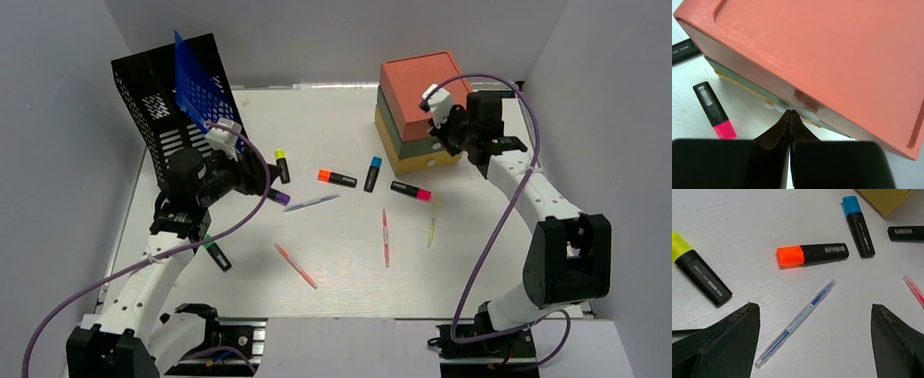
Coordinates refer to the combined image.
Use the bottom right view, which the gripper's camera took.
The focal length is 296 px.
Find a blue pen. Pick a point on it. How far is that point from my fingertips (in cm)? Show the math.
Where the fingertips would meet: pixel (813, 310), depth ≈ 14.9 cm
Blue pen: pixel (796, 321), depth ≈ 37.0 cm
Forward = object depth - fingertip depth = 37.0 - 14.9 = 22.1 cm
Right of the fingertips ≈ -2.9 cm
Down from the fingertips ≈ 3.8 cm
Straight-line distance = sqrt(forward^2 + right^2 + down^2) = sqrt(22.1^2 + (-2.9)^2 + 3.8^2) = 22.6 cm
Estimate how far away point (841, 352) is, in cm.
37.7
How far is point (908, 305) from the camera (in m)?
0.442
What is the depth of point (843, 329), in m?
0.392
